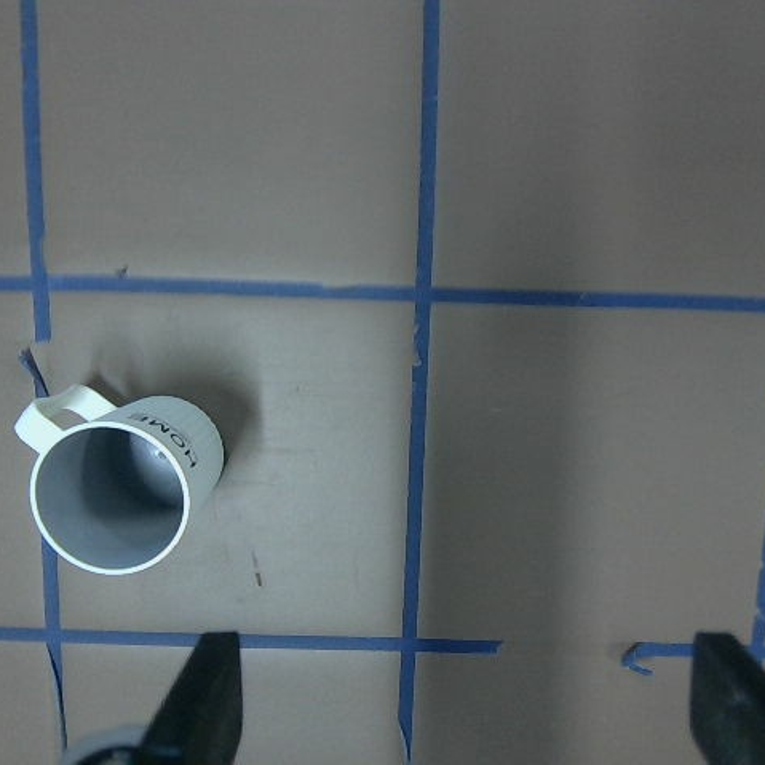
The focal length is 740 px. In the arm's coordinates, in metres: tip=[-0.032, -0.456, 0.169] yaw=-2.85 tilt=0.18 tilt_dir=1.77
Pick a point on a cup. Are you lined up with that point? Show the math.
Cup: at (120, 478)
Spot straight below the gripper: (436, 356)
Gap right in the image ≈ -0.181 m
Gap up in the image ≈ -0.068 m
Image right, in the arm's axes = (cos(yaw), sin(yaw)) = (cos(-2.85), sin(-2.85)) = (-0.958, -0.287)
Image up, in the arm's axes = (-sin(yaw), cos(yaw)) = (0.287, -0.958)
Move = gap right * image right + gap up * image up = -0.181 * (-0.958, -0.287) + (-0.068) * (0.287, -0.958) = (0.154, 0.117) m
Target = tip + move = (-0.032, -0.456) + (0.154, 0.117) = (0.122, -0.339) m
Length of the move = sqrt(0.154^2 + 0.117^2) = 0.193 m
Lined up (within 0.02 m)? 0.193 >= 0.02, so no
